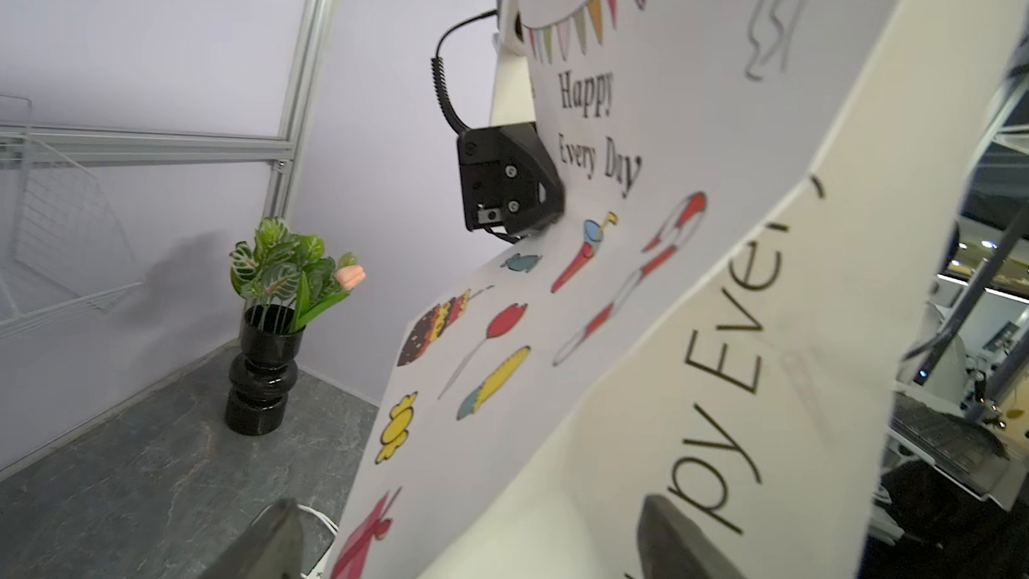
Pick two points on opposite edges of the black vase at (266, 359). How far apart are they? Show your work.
True size ~ 19.9 cm
Edges: (247, 434), (280, 306)
Size in the image = sqrt((280 - 247)**2 + (434 - 306)**2) = 132 px
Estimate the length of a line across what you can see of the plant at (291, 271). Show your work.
True size ~ 14.8 cm
Edges: (254, 241), (334, 305)
Size in the image = sqrt((334 - 254)**2 + (305 - 241)**2) = 102 px
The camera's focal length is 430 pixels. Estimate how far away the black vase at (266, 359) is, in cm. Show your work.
Distance = focal length * true size / size in the image = 430 * 19.9 / 132 = 64.8 cm
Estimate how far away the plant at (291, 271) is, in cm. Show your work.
Distance = focal length * true size / size in the image = 430 * 14.8 / 102 = 62.4 cm
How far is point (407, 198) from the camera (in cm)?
80.1
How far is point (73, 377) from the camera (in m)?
0.574
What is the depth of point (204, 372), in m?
0.777
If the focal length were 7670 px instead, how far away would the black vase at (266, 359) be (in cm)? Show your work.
Distance = focal length * true size / size in the image = 7670 * 19.9 / 132 = 1156.3 cm
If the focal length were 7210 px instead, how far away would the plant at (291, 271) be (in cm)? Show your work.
Distance = focal length * true size / size in the image = 7210 * 14.8 / 102 = 1046.2 cm
